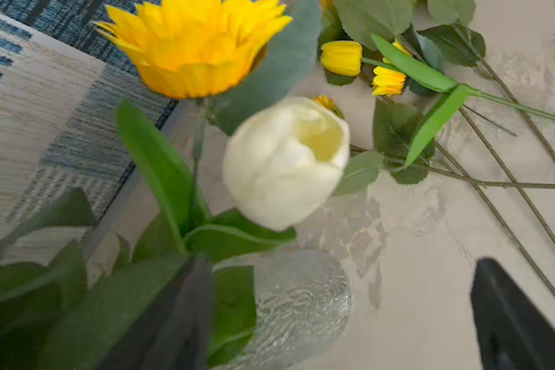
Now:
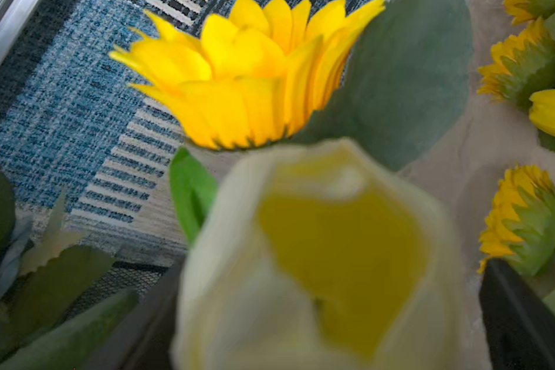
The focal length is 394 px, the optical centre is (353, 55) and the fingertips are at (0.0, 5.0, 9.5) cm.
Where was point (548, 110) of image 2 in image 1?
[333, 55]
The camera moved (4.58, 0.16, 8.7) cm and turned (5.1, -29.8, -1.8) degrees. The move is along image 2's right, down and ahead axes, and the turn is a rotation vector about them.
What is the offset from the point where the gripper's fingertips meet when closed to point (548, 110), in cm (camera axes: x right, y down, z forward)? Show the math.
In image 1: (333, 55)
Lens distortion: small, but non-square pixels can throw off triangulation
Estimated depth ≈ 27.9 cm
Right of the camera ≈ 13.8 cm
Down from the camera ≈ 3.7 cm
From the fingertips = (right, down, depth) - fingertips = (13.8, 3.7, 27.9) - (0.0, 5.0, 9.5) = (13.8, -1.3, 18.4) cm
Would the fingertips close on that exact spot? no
